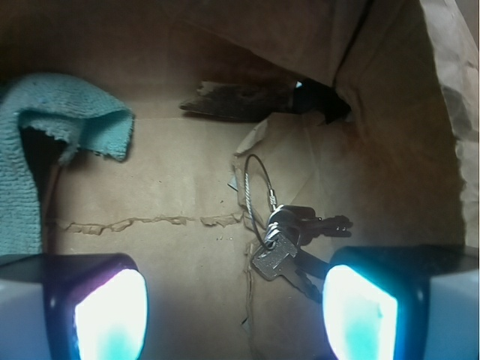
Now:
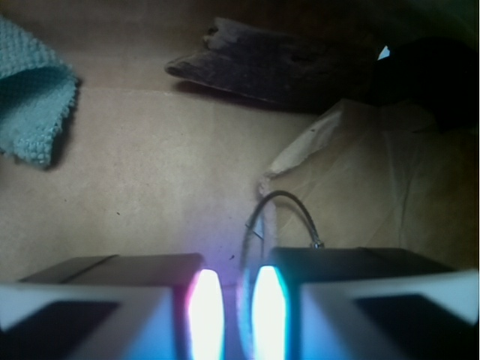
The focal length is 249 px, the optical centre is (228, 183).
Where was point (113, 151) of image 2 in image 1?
[154, 150]
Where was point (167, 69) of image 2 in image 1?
[180, 106]
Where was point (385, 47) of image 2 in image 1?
[297, 81]
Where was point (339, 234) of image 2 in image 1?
[281, 186]
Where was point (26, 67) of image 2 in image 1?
[112, 110]
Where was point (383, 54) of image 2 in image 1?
[298, 84]
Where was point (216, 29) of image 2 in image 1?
[202, 86]
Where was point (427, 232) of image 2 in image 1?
[335, 182]
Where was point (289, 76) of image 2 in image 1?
[243, 104]
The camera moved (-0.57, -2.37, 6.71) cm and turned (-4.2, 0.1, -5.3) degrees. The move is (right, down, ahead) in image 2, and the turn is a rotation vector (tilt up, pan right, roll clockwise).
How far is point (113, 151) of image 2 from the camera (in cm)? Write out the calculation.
In image 1: (154, 150)
Lens distortion: small
Corrected for the turn = (154, 150) rotated by (4.2, -0.1, 5.3) degrees = (157, 124)
Disparity in x = 157 − 113 = 44 px
Pixels from centre = 157 − 228 = -71 px
Depth = (focal length × move right − pixels from centre × move ahead) ÷ disparity = (249 × (-0.57) − (-71) × 6.71) ÷ 44 = (-141.93 − (-476.41)) ÷ 44 = 334.48 ÷ 44 = 7.6 cm
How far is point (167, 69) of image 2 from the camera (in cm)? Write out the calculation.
In image 1: (180, 106)
Lens distortion: small
Corrected for the turn = (180, 106) rotated by (4.2, -0.1, 5.3) degrees = (187, 81)
Disparity in x = 187 − 167 = 20 px
Pixels from centre = 187 − 228 = -41 px
Depth = (focal length × move right − pixels from centre × move ahead) ÷ disparity = (249 × (-0.57) − (-41) × 6.71) ÷ 20 = (-141.93 − (-275.11)) ÷ 20 = 133.18 ÷ 20 = 6.7 cm
